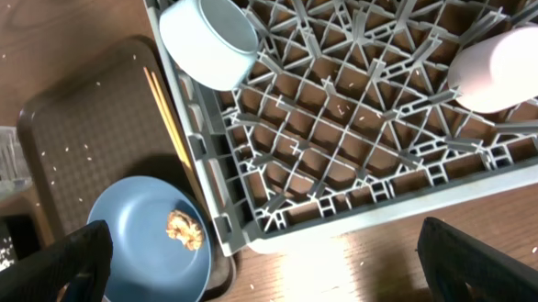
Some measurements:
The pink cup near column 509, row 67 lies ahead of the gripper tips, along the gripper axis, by 17 centimeters.
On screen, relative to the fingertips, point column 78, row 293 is lower.
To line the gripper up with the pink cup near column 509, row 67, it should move 20 centimeters to the right and 2 centimeters up.
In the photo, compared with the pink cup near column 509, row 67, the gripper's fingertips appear lower.
